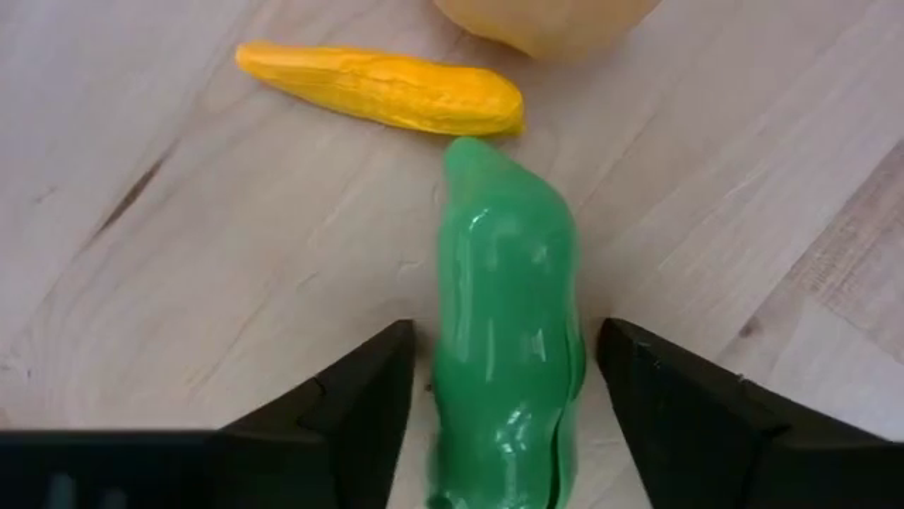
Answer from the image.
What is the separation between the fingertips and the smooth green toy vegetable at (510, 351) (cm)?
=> 3.1
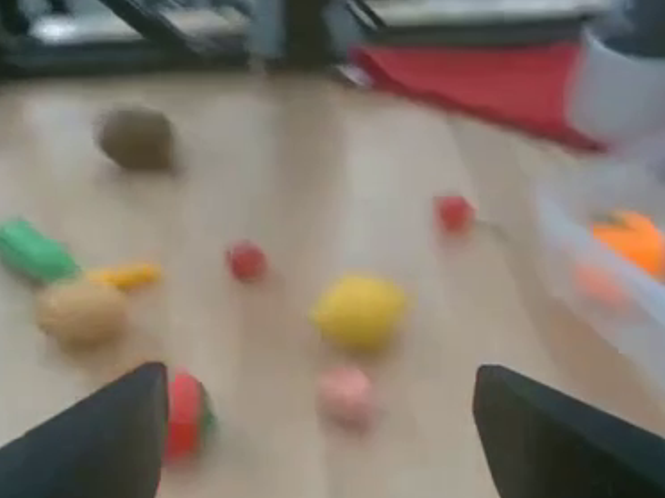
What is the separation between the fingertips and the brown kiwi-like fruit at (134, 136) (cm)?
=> 43.1
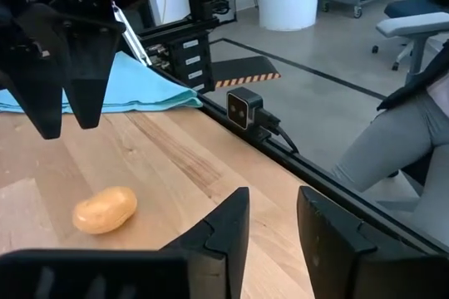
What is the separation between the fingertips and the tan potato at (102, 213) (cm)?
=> 20.2
